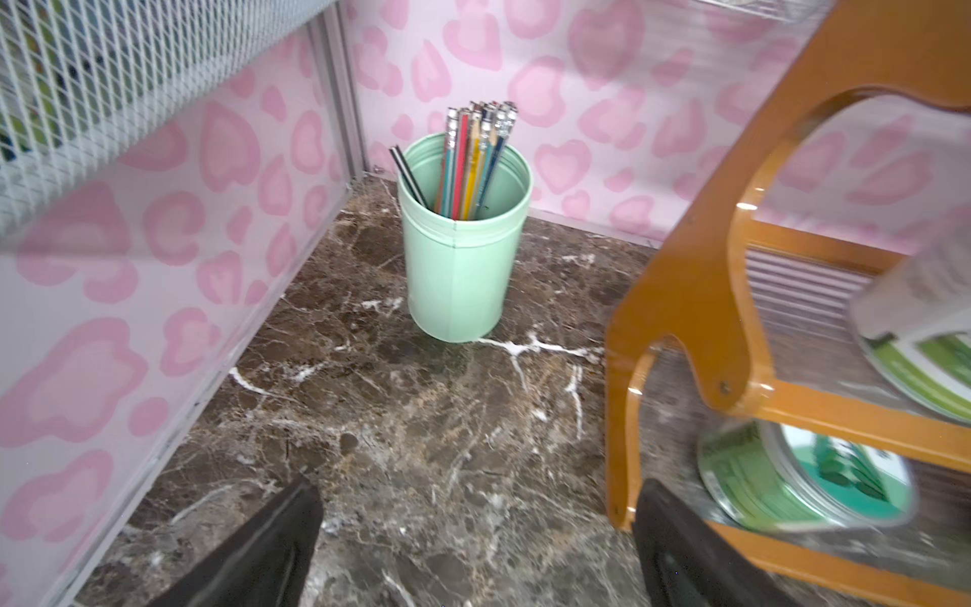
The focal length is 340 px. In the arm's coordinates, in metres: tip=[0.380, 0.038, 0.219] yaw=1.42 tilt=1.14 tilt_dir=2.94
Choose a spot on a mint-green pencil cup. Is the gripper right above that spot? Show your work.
Mint-green pencil cup: at (461, 252)
Spot straight below the gripper: (450, 552)
Gap right in the picture ~ -0.002 m
Gap up in the picture ~ 0.160 m
Picture right, in the arm's axes = (cos(yaw), sin(yaw)) = (cos(1.42), sin(1.42)) = (0.150, 0.989)
Picture up, in the arm's axes = (-sin(yaw), cos(yaw)) = (-0.989, 0.150)
Move = gap right * picture right + gap up * picture up = -0.002 * (0.150, 0.989) + 0.160 * (-0.989, 0.150) = (-0.159, 0.022) m
Target = tip + move = (0.380, 0.038) + (-0.159, 0.022) = (0.221, 0.060) m
Length of the move = sqrt((-0.159)**2 + 0.022**2) = 0.161 m
Lined up (within 0.02 m)? 0.161 >= 0.02, so no
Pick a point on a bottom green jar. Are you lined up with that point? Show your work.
Bottom green jar: at (804, 478)
Spot straight below the gripper: (450, 552)
Gap right in the picture ~ 0.214 m
Gap up in the picture ~ 0.028 m
Picture right, in the arm's axes = (cos(yaw), sin(yaw)) = (cos(1.42), sin(1.42)) = (0.150, 0.989)
Picture up, in the arm's axes = (-sin(yaw), cos(yaw)) = (-0.989, 0.150)
Move = gap right * picture right + gap up * picture up = 0.214 * (0.150, 0.989) + 0.028 * (-0.989, 0.150) = (0.004, 0.216) m
Target = tip + move = (0.380, 0.038) + (0.004, 0.216) = (0.384, 0.254) m
Length of the move = sqrt(0.004**2 + 0.216**2) = 0.216 m
Lined up (within 0.02 m)? 0.216 >= 0.02, so no
